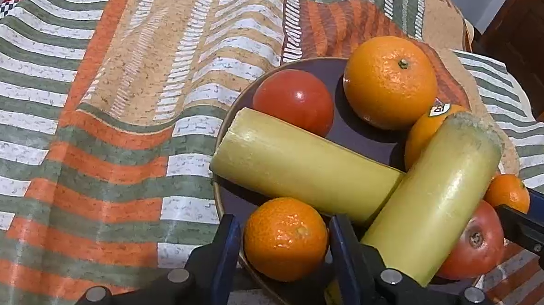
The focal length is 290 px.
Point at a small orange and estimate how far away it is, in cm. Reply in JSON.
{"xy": [284, 232], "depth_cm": 10.3}
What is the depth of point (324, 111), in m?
0.15
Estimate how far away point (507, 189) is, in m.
0.13
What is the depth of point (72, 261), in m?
0.11
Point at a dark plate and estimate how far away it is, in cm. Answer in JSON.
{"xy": [302, 295], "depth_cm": 11.9}
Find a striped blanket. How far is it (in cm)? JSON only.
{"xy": [63, 151], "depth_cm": 12.4}
